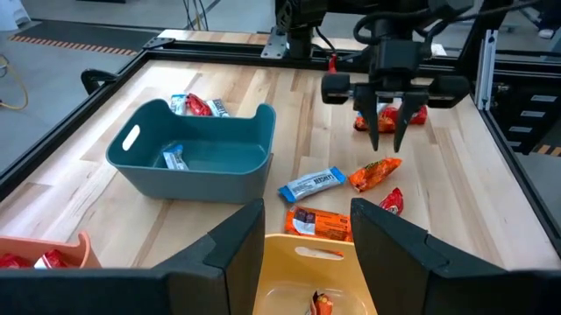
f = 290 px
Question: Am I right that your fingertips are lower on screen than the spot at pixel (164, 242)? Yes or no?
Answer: No.

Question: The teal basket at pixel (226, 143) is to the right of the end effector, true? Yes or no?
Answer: No

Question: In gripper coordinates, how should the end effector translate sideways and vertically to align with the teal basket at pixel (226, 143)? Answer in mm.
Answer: In the gripper's frame, pointing the fingers straight at the teal basket at pixel (226, 143) calls for a shift of 102 mm to the left and 77 mm down.

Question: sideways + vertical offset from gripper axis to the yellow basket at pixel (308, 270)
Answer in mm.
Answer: Move 16 mm to the right and 151 mm down.

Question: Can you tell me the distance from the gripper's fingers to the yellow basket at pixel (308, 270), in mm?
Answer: I estimate 205 mm.

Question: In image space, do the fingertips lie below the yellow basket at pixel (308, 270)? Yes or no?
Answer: No.

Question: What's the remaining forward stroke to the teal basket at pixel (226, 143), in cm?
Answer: I'd say 34.3 cm.

